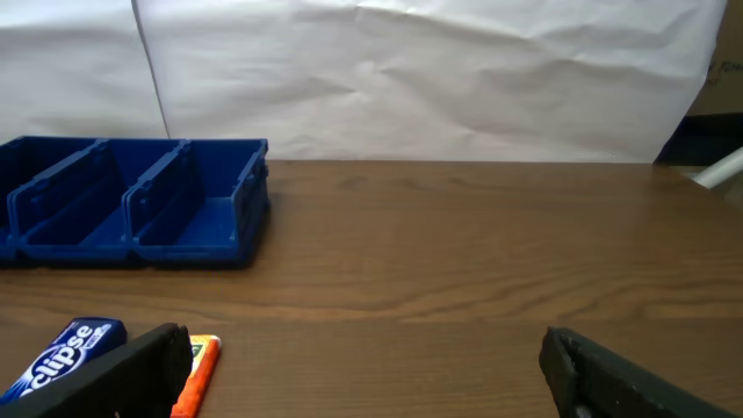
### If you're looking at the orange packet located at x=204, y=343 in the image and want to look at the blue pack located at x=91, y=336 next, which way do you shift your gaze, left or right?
Left

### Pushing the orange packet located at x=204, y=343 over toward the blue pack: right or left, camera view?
Left

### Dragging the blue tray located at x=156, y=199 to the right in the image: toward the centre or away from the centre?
Toward the centre

